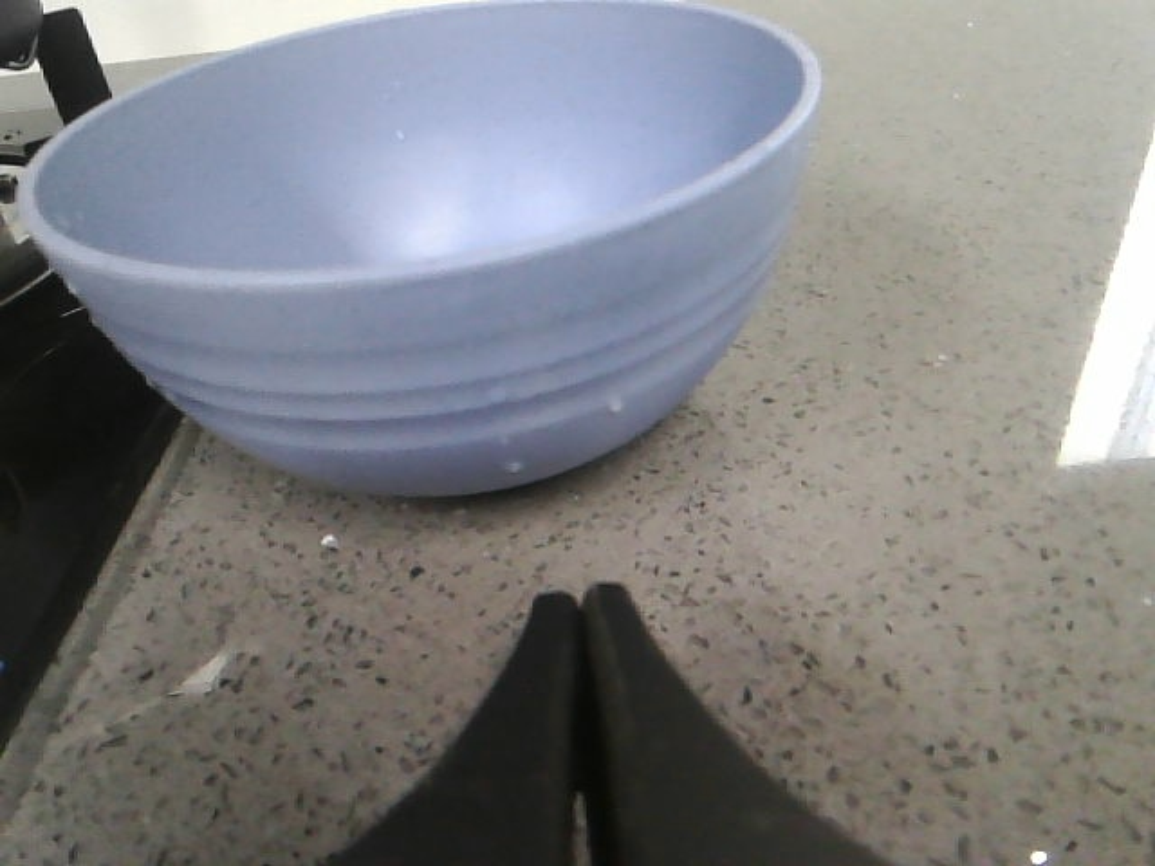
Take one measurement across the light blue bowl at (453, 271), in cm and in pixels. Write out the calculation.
Actual size ≈ 11.7 cm
Opposite edges: (78, 296), (793, 207)
Size in the image = √((793 − 78)² + (296 − 207)²) = 721 px
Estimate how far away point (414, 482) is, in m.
0.157
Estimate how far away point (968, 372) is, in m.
0.211
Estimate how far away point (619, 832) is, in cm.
6.5
